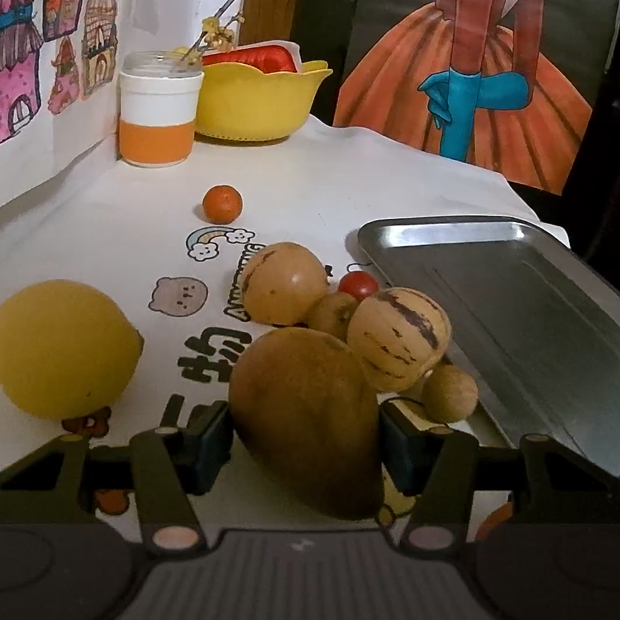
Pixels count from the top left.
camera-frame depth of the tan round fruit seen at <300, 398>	12.5 cm
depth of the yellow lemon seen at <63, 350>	13.8 cm
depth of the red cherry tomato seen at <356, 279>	25.1 cm
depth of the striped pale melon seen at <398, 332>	18.0 cm
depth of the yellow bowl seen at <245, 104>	43.1 cm
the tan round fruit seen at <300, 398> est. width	4.5 cm
